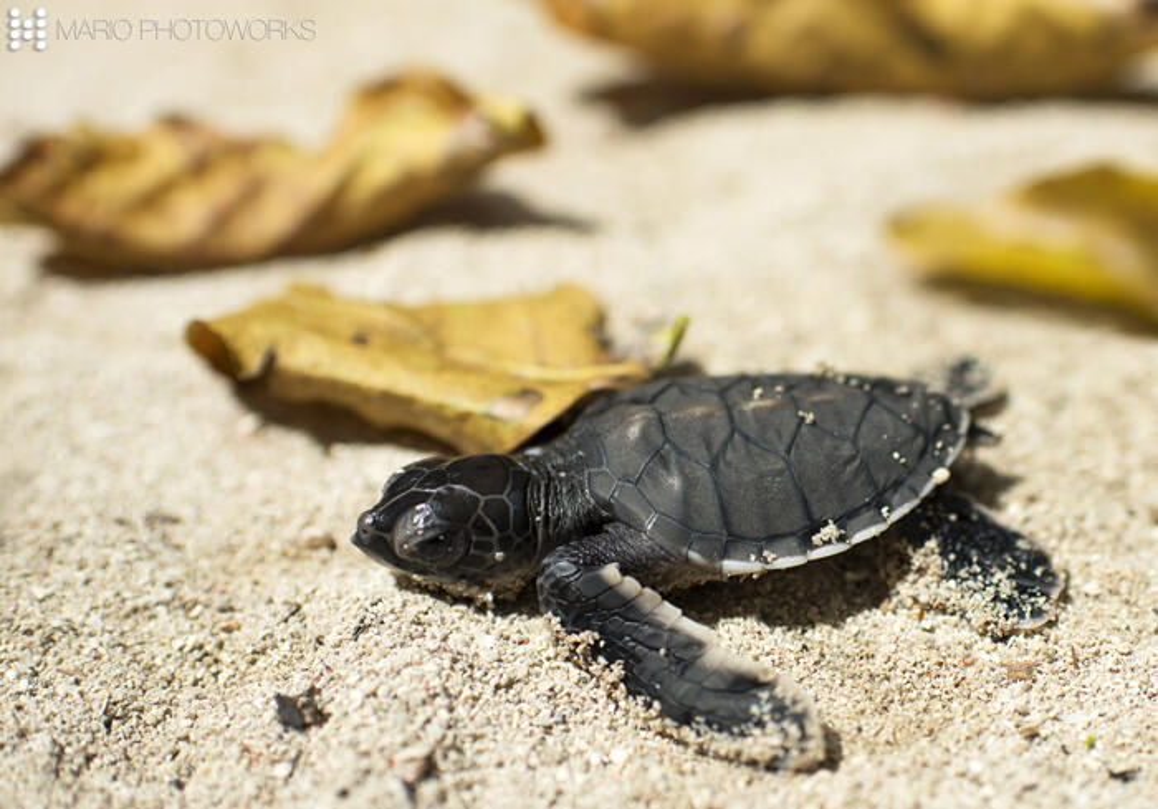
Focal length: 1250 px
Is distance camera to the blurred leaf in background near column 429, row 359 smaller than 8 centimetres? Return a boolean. False
